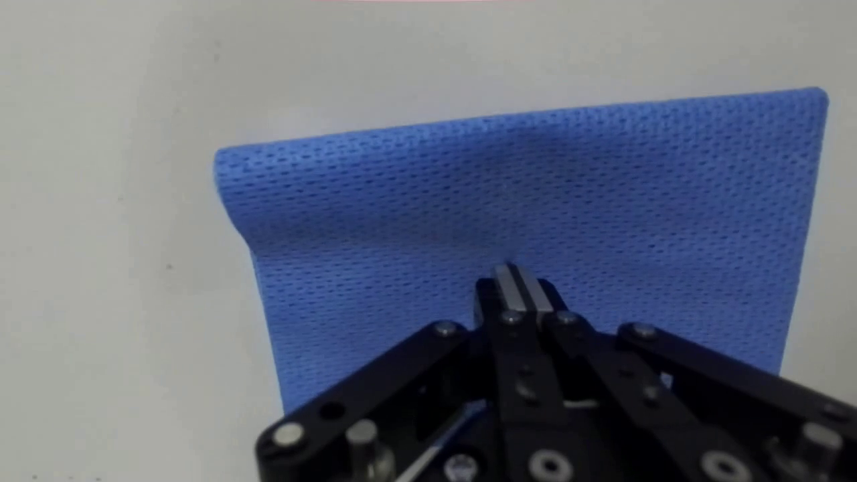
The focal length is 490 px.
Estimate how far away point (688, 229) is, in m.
0.165
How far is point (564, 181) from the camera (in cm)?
15.6
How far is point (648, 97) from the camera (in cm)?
16.5
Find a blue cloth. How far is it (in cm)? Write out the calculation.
Position in the image: (641, 198)
Edges: (256, 274), (807, 228)
Apparent size = √((807 − 256)² + (274 − 228)²) = 553 px
Physical size ≈ 18.8 cm
Distance = focal length × physical size ÷ apparent size = 490 × 18.8 ÷ 553 = 16.7 cm
